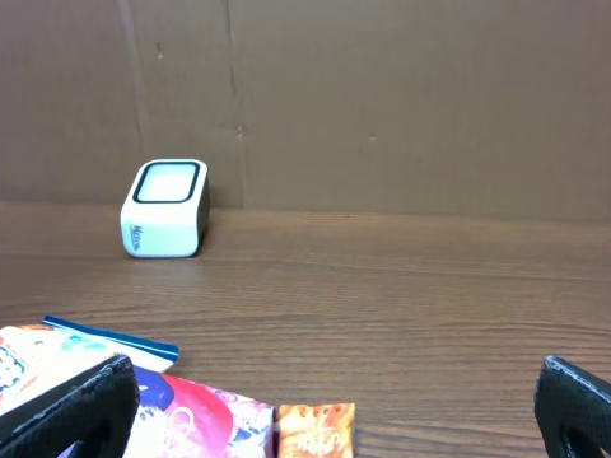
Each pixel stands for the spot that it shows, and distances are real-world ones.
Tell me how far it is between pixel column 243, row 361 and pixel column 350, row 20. roughly 43.3 cm
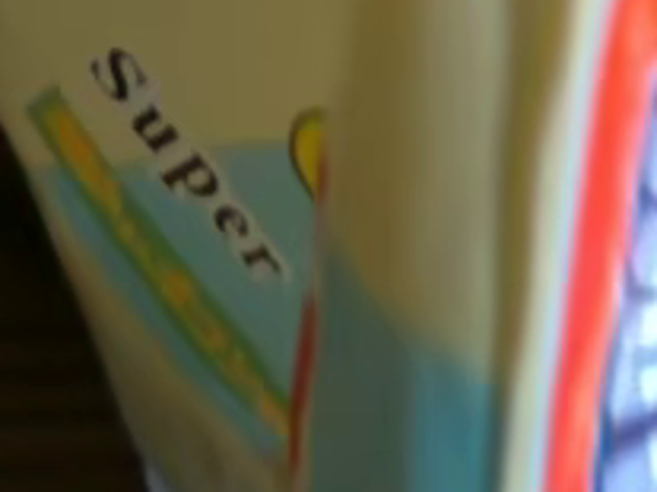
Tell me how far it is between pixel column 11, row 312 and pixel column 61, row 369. roughly 0.7 cm
